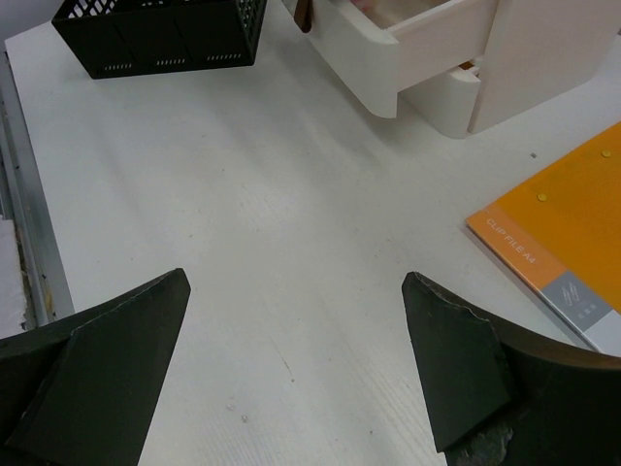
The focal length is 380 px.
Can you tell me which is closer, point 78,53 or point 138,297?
point 138,297

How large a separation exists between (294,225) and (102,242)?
212mm

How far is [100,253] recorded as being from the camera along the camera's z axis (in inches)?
15.91

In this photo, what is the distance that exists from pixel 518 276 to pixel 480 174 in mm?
118

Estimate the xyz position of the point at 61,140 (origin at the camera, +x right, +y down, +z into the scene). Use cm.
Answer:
(-33.6, -13.3, 50.7)

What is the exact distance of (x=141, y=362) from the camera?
11.0 cm

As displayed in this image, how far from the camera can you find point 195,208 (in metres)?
0.418

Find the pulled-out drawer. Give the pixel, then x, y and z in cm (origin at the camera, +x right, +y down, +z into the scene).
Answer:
(427,44), at (9.8, -16.4, 31.7)

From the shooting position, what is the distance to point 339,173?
1.362 feet

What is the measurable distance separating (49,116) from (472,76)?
55.5 centimetres

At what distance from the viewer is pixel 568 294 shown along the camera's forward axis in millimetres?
305

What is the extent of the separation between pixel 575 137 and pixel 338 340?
32.9cm

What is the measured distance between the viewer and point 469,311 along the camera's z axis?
0.333 feet

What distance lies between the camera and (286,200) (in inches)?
16.02

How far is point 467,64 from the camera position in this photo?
36.8 cm

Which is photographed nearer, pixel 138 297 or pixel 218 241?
pixel 138 297

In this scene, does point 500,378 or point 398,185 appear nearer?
point 500,378

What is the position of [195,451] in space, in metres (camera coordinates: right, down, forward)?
(-0.091, 0.168, 0.296)
